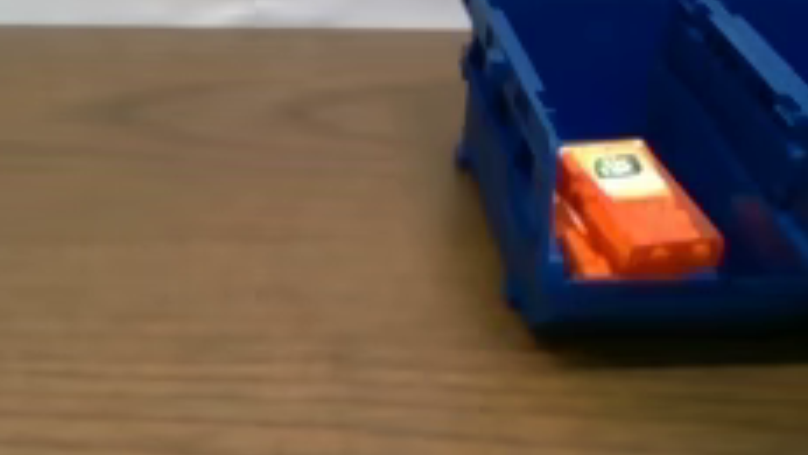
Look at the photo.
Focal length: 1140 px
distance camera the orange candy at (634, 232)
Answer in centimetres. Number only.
38.5
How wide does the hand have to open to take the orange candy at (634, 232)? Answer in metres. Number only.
0.049
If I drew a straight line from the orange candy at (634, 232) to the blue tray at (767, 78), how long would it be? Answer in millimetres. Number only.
77
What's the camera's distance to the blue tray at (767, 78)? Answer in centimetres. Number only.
40.2
